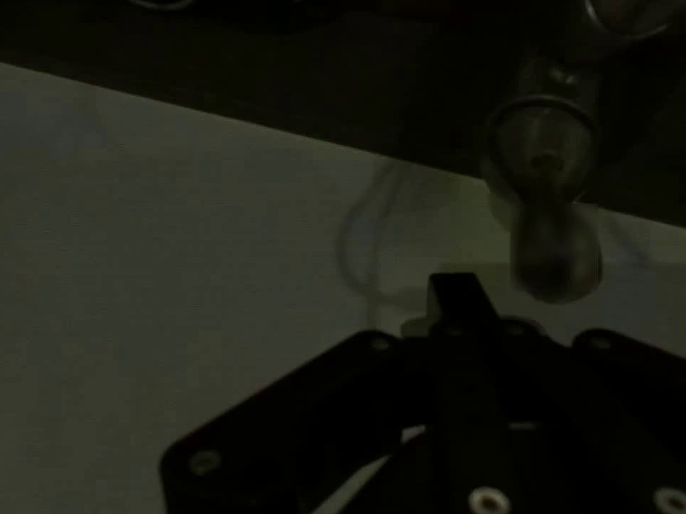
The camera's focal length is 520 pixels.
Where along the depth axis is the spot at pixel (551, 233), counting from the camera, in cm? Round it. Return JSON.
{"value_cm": 15}
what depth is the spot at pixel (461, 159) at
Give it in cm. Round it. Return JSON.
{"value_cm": 34}
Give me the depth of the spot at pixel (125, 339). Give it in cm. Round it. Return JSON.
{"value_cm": 33}
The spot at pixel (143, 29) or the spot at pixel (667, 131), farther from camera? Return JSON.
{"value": "spot at pixel (143, 29)"}
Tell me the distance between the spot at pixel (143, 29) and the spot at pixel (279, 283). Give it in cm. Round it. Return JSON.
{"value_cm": 23}
